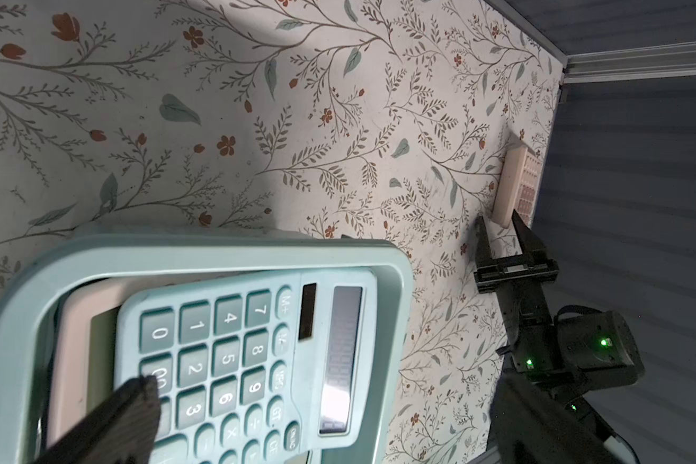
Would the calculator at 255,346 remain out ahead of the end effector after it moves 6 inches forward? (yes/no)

No

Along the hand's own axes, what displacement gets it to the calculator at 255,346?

Left: 1.4 inches, down: 2.7 inches and forward: 2.9 inches

